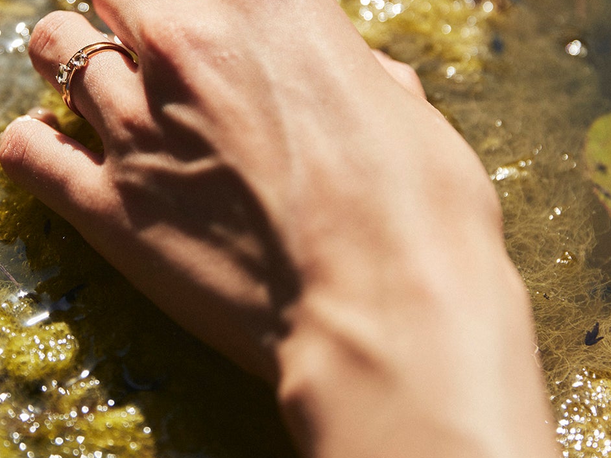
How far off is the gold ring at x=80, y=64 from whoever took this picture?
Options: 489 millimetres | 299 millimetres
299 millimetres
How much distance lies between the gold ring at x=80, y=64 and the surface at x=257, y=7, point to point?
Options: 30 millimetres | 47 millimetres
47 millimetres
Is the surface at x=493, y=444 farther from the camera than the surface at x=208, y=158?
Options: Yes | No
No
